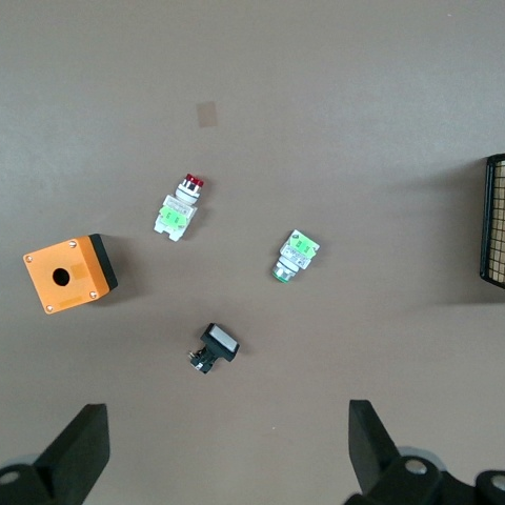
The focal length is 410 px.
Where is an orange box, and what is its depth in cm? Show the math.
Location: (72, 274)
Opposite edges: (61, 243), (81, 303)
Size in the image = √((81 − 61)² + (303 − 243)²) = 63 px
True size ≈ 7.5 cm
Distance from the camera = focal length × true size ÷ size in the image = 410 × 7.5 ÷ 63 = 48.8 cm
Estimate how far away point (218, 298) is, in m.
0.548
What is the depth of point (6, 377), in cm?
57.8
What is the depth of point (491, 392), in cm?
55.9
